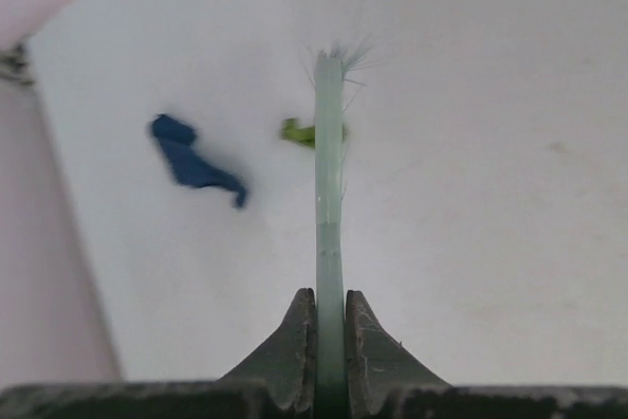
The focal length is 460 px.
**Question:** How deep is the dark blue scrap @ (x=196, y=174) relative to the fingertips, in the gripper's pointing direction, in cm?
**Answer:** Roughly 27.6 cm.

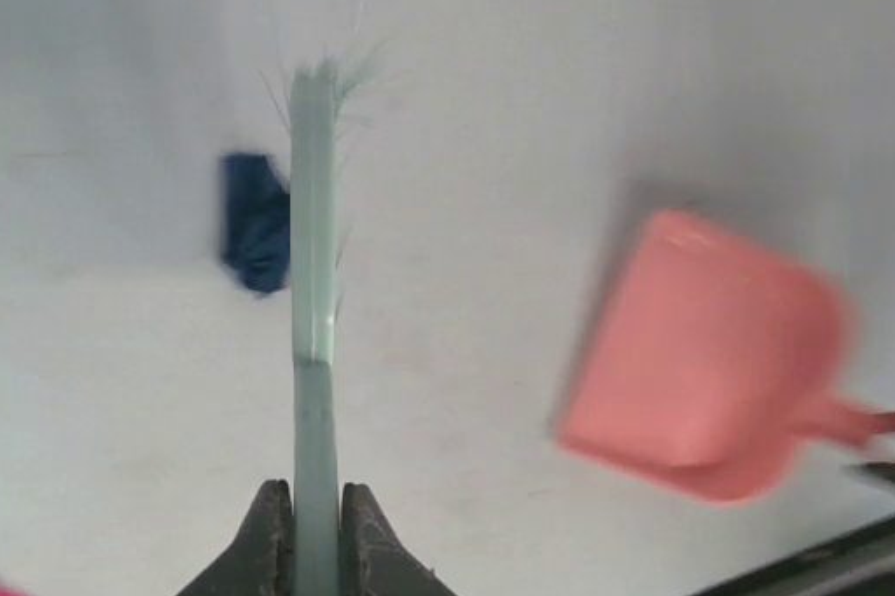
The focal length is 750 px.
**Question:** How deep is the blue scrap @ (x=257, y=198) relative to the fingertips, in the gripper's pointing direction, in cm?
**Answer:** Roughly 21.5 cm.

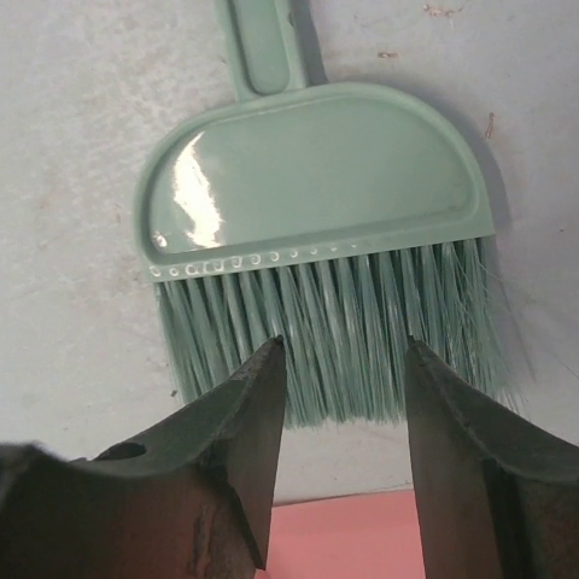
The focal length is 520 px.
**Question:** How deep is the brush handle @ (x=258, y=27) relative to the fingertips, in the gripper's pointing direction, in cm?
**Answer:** Roughly 8.0 cm.

